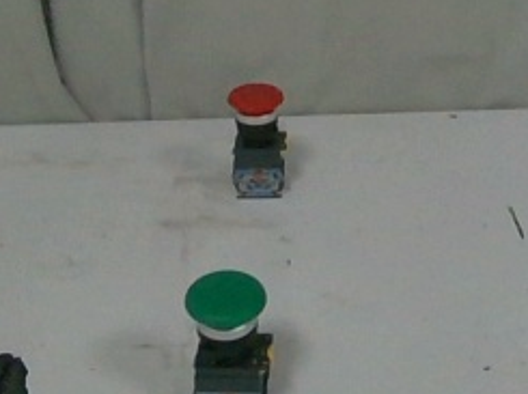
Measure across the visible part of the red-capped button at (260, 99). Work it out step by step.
Actual span ≈ 3.6 cm
Edges: (229, 99), (283, 99)
Span in pixels = 283 − 229 = 54 px
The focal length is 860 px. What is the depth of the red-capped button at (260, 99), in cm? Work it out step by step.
Depth = focal length × actual span / span in pixels = 860 × 3.6 / 54 = 57.3 cm
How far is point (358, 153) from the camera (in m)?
0.66
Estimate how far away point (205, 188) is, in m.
0.62
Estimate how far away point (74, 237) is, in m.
0.57
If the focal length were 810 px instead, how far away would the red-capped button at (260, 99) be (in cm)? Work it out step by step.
Depth = focal length × actual span / span in pixels = 810 × 3.6 / 54 = 54.0 cm
